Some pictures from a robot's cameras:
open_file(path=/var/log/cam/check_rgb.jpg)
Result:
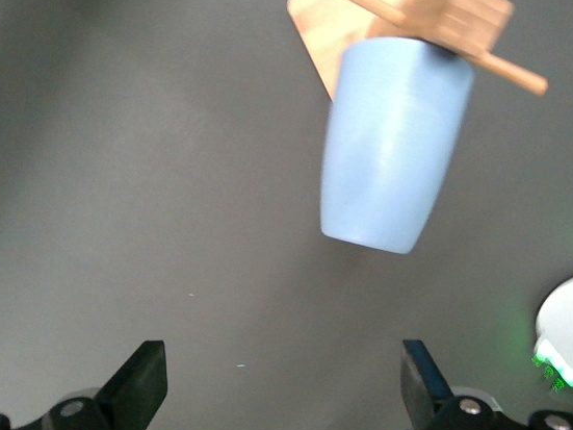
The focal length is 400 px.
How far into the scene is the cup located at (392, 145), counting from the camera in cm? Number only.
21.0
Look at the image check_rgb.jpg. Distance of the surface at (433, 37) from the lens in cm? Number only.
17.6
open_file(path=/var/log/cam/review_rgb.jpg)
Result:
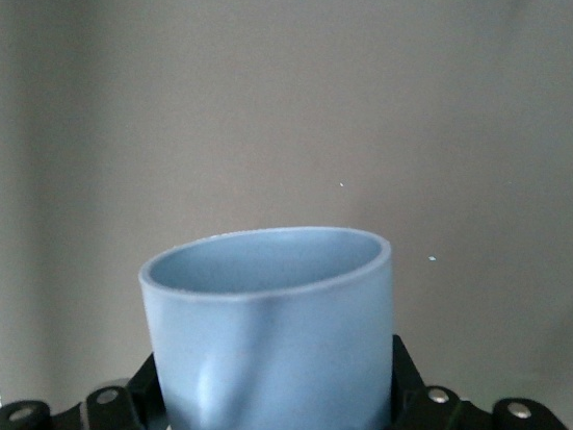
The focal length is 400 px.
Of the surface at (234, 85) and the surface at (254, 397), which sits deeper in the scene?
surface at (234, 85)
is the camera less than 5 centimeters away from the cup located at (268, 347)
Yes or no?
no
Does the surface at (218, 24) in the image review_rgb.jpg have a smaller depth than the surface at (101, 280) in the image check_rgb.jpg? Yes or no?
yes
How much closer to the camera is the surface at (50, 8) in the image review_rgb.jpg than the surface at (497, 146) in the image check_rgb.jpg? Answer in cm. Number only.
9.1
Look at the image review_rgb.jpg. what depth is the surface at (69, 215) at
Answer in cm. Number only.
55.0
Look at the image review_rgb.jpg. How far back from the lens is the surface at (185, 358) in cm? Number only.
10.3
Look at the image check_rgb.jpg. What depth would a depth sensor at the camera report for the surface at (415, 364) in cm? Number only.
12.9
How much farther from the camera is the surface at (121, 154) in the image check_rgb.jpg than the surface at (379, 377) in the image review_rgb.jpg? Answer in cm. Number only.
45.7
